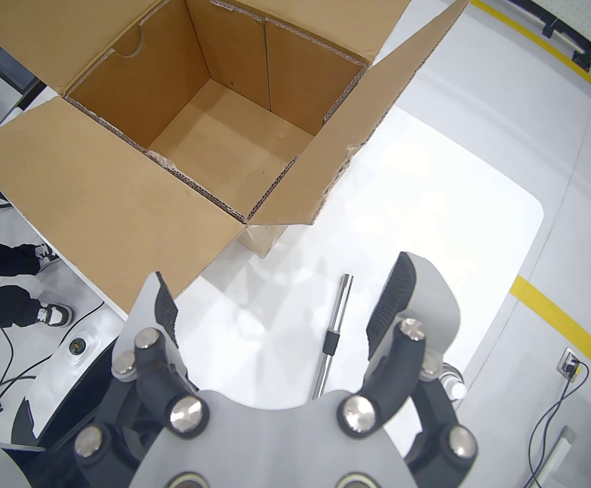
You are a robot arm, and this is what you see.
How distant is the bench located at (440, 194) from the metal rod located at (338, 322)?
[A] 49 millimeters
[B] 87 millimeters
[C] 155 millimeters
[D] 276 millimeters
D
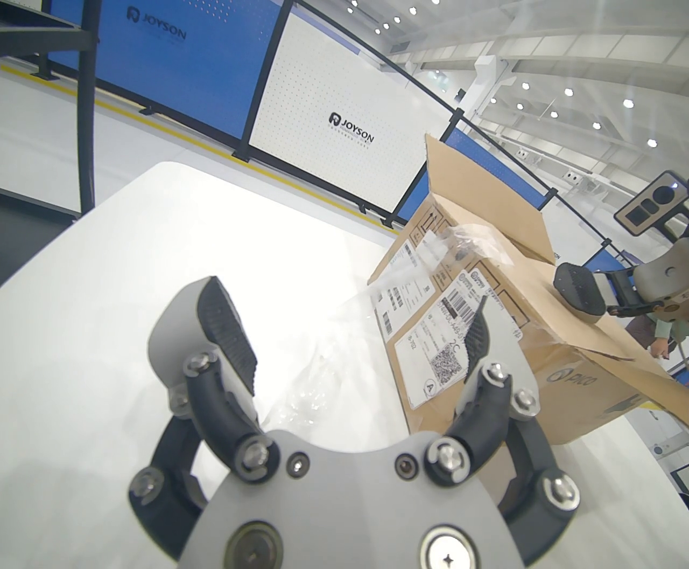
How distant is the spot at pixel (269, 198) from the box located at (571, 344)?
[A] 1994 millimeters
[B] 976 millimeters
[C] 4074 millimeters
A
